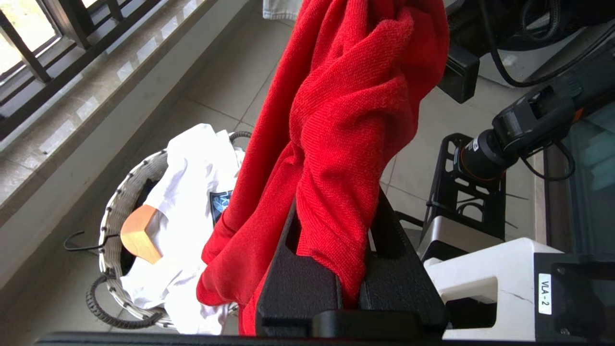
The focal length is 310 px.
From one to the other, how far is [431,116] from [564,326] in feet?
3.97

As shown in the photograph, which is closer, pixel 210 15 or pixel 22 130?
pixel 22 130

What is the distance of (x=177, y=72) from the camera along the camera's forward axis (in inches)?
42.20

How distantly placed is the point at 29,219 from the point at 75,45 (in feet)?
1.43

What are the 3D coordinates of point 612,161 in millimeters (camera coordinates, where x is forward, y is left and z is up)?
(1250, -1239, 60)

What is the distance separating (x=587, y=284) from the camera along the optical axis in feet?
1.00

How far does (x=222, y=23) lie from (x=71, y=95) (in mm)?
668

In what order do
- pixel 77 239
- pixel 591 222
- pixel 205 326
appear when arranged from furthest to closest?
pixel 591 222 → pixel 77 239 → pixel 205 326

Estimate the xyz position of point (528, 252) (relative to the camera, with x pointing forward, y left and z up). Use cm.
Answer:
(33.9, -24.3, -8.4)

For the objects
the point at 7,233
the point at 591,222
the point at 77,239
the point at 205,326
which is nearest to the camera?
the point at 205,326

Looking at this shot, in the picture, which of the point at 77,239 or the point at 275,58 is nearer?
the point at 77,239

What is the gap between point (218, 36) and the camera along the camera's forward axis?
1.25 metres

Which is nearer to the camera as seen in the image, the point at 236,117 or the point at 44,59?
the point at 44,59

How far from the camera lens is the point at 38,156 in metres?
0.68

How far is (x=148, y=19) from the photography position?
3.071 ft

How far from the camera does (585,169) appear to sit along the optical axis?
49.00 inches

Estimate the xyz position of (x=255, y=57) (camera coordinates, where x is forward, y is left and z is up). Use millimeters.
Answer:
(1335, 225, 510)

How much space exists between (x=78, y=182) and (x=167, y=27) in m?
0.52

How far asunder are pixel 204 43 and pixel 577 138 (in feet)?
5.29

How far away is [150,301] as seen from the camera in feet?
1.86

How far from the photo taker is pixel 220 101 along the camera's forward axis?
3.909 feet

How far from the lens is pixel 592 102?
16.95 inches

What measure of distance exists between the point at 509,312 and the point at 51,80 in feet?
3.17
